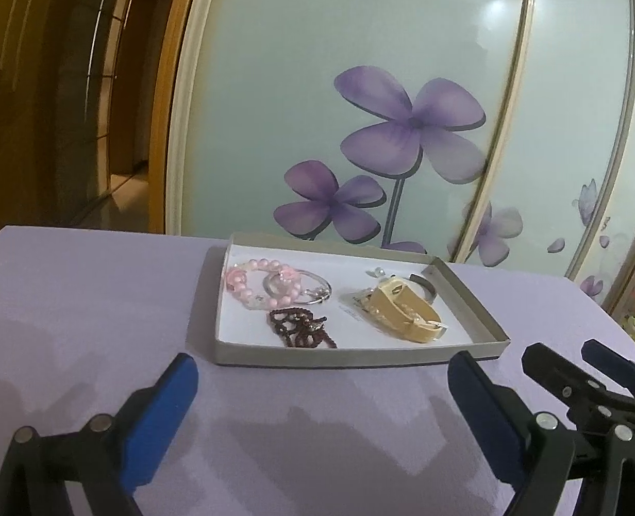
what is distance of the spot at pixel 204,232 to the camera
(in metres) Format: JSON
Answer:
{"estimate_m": 0.759}
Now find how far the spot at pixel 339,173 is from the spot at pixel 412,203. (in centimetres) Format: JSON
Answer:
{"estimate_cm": 22.2}
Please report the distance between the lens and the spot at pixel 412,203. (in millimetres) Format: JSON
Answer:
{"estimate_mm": 821}
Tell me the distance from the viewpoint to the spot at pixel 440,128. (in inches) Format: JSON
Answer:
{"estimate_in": 28.6}
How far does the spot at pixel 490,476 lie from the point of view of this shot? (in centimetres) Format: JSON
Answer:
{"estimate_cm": 17.3}
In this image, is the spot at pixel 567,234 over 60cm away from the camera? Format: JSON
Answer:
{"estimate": true}
